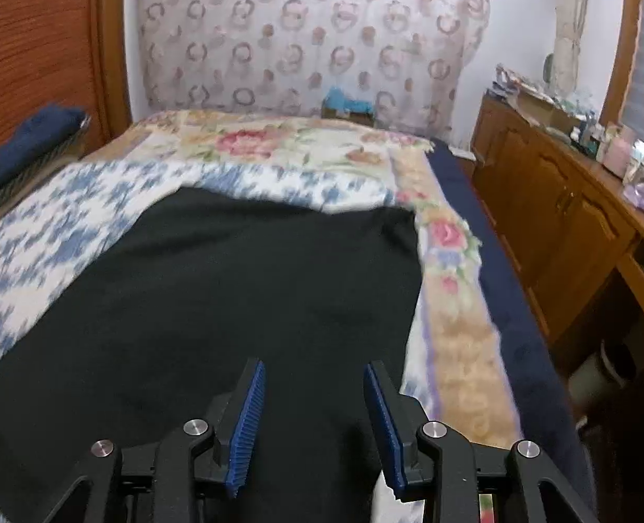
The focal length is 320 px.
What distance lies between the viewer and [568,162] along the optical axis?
0.985 metres

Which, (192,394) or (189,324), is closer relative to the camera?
(192,394)

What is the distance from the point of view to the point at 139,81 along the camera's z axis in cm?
180.1

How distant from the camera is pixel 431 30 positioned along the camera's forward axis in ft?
4.911

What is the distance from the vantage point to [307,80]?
1.828 meters

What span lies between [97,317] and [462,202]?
101.7 centimetres

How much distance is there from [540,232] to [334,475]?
1.440 meters

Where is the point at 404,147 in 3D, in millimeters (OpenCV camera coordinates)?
(344, -479, 1255)

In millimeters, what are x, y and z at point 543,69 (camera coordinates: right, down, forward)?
(1508, -1350, 1515)

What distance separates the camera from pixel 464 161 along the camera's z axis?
6.358 ft

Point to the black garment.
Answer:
(218, 304)

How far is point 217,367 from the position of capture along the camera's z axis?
6.63 inches

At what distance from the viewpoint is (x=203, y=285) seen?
0.725 feet

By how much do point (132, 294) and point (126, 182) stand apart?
0.754 ft

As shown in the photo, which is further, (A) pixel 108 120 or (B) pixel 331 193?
(A) pixel 108 120

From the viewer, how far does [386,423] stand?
0.080 metres

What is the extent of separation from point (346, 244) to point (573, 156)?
1.332m

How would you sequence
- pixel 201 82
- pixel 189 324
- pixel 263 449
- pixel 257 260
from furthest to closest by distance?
1. pixel 201 82
2. pixel 257 260
3. pixel 189 324
4. pixel 263 449
